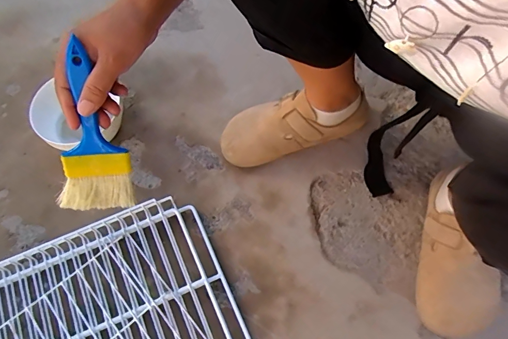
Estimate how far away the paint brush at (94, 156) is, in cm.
38.9
